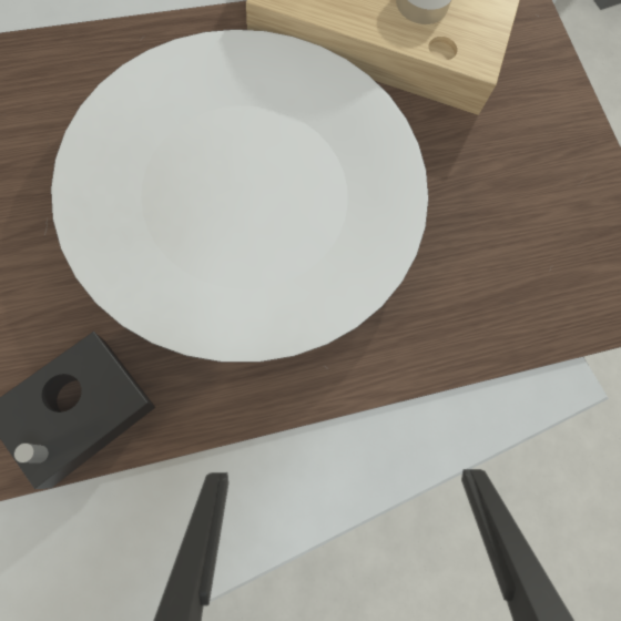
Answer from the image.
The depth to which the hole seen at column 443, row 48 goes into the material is 0.2 in.
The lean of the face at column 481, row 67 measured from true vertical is 90 deg.
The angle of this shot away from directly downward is 18 deg.
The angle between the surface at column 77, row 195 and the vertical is 70 deg.
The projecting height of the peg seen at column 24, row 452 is 0.8 in.
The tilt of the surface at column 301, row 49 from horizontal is 20 deg.
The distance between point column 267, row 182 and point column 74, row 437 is 8.5 in.
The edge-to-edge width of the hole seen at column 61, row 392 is 0.9 in.
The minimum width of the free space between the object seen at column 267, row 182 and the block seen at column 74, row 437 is 0.6 in.
